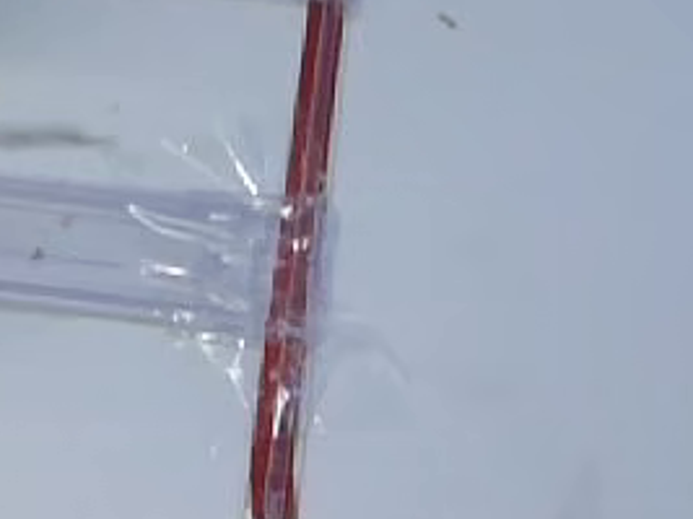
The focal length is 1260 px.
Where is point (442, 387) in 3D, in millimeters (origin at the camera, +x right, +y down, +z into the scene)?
(23, 31, 311)

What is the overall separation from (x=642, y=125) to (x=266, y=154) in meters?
0.10

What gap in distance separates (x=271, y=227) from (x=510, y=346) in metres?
0.07

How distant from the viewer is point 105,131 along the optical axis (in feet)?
1.11

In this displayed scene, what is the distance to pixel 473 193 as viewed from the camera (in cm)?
34.1

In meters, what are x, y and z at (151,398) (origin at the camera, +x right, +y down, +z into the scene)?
(-0.047, 0.033, 0.301)

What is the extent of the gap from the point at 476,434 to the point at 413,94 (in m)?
0.10

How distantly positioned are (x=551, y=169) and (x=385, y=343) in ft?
0.23

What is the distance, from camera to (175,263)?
320 mm

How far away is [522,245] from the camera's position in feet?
1.10

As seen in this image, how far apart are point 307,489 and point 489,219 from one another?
0.09m

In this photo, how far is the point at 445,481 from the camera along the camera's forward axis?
0.30 metres

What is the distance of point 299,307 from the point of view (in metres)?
0.32

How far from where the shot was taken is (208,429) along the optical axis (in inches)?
11.76

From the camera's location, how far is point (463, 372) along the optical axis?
12.36 inches

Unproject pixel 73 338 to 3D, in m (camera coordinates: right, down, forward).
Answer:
(-0.067, 0.019, 0.306)

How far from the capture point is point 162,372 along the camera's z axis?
11.98 inches

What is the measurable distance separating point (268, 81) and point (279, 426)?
10.2 cm
